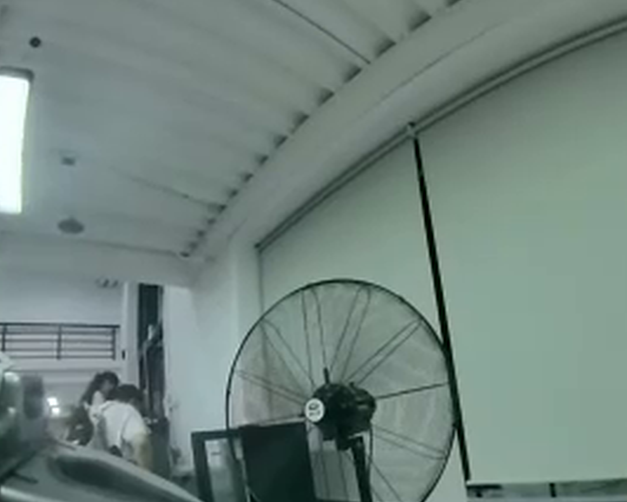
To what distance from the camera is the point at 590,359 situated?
1.014m

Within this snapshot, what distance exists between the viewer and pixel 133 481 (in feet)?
0.482

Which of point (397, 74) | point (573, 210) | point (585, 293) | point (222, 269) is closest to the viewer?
point (585, 293)

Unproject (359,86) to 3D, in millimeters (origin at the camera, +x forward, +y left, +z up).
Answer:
(2265, -227, 1004)

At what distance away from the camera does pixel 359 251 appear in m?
2.267

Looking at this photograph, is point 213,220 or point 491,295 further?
point 213,220

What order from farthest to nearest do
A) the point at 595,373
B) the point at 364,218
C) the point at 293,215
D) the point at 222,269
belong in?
1. the point at 222,269
2. the point at 293,215
3. the point at 364,218
4. the point at 595,373

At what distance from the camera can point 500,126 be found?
66.00 inches

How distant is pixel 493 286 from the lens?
1.453 metres

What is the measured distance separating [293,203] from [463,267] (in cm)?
163.3

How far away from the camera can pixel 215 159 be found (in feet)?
9.762

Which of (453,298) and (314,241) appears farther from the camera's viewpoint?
(314,241)

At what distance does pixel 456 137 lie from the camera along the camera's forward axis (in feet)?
6.186

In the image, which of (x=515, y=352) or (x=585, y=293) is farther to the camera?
(x=515, y=352)

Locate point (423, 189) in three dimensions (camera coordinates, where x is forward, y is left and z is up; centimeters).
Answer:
(196.9, -57.0, 35.3)

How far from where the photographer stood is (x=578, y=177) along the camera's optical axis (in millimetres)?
1277

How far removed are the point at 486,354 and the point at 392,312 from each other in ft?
2.348

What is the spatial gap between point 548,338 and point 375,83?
67.48 inches

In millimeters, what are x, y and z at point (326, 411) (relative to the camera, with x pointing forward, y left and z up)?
(907, -17, -418)

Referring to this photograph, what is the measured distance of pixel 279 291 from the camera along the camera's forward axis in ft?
9.778

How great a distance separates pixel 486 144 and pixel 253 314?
221.4 cm

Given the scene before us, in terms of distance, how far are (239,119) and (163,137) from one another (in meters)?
0.541

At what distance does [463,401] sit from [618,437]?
28.05 inches
